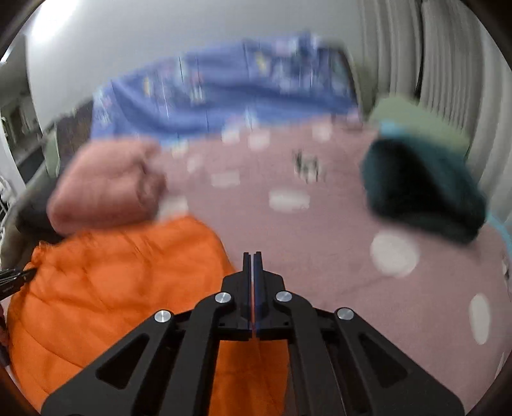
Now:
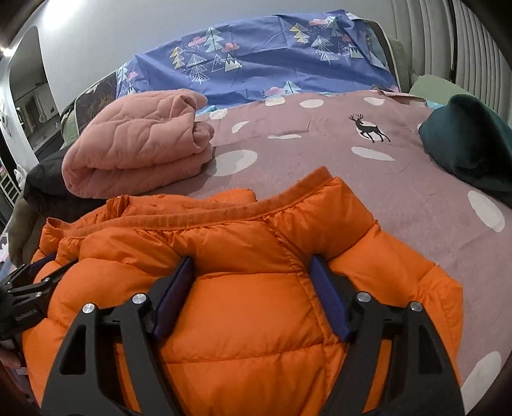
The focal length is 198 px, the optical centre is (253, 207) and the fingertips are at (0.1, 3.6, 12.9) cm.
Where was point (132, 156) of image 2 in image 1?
[96, 208]
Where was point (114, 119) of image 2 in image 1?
[83, 175]
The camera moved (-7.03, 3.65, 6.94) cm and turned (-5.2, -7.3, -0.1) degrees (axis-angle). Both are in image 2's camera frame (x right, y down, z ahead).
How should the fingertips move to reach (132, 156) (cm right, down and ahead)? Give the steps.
Match in image 1: (96, 208)
Lens distortion: too large to triangulate
Depth ≈ 18.8 cm
Right of the camera ≈ -13.8 cm
Down from the camera ≈ -5.8 cm
From the fingertips = (right, down, depth) − fingertips = (-13.8, -5.8, 18.8) − (0.1, 3.6, 12.9) = (-13.9, -9.4, 5.9) cm
Between the fingers? no
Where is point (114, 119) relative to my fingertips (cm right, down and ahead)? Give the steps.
Match in image 1: (83, 175)
Lens distortion: too large to triangulate
Depth ≈ 18.4 cm
Right of the camera ≈ -17.5 cm
Down from the camera ≈ -11.1 cm
From the fingertips = (right, down, depth) − fingertips = (-17.5, -11.1, 18.4) − (0.1, 3.6, 12.9) = (-17.6, -14.7, 5.5) cm
Between the fingers? no
